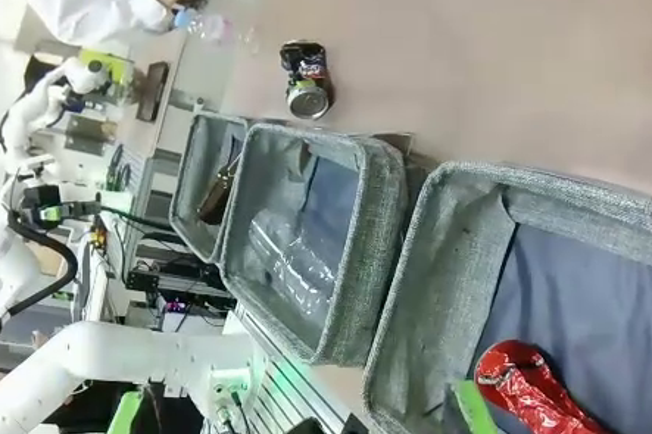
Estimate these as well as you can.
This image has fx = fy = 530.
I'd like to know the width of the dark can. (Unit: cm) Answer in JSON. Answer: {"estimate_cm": 5.9}
